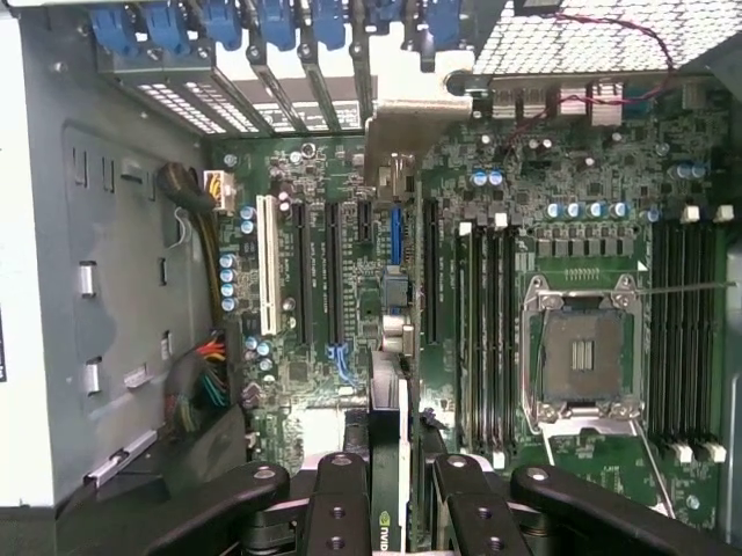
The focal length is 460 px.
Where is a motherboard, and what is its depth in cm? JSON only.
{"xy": [568, 243], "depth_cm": 28.3}
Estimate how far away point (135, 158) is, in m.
0.210
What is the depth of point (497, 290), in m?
0.286
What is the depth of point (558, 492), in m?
0.092
